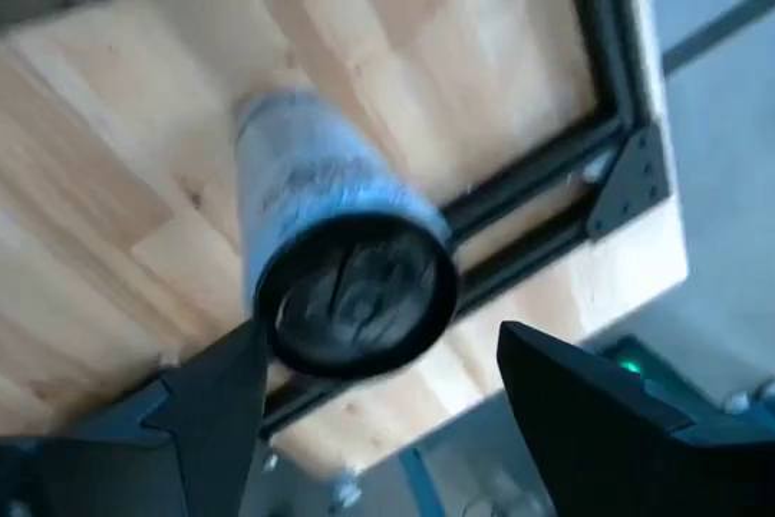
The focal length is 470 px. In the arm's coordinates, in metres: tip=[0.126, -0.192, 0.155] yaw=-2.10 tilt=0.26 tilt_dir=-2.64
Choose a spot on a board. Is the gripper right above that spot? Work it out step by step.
Board: pixel (62, 259)
Where the gripper would land: (376, 301)
Offset right in the picture ≈ -0.134 m
Offset up in the picture ≈ -0.050 m (measured in the arm's xy plane; from this camera angle, the point appears above the landing spot)
Picture right, in the arm's axes = (cos(yaw), sin(yaw)) = (cos(-2.10), sin(-2.10)) = (-0.505, -0.863)
Picture up, in the arm's axes = (-sin(yaw), cos(yaw)) = (0.863, -0.505)
Move = offset right × picture right + offset up × picture up = -0.134 × (-0.505, -0.863) + (-0.050) × (0.863, -0.505) = (0.025, 0.141) m
Goal = tip + move = (0.126, -0.192) + (0.025, 0.141) = (0.151, -0.051) m
Distance to move = √(0.025² + 0.141²) = 0.143 m
Lined up (within 0.02 m)? 0.143 ≥ 0.02, so no
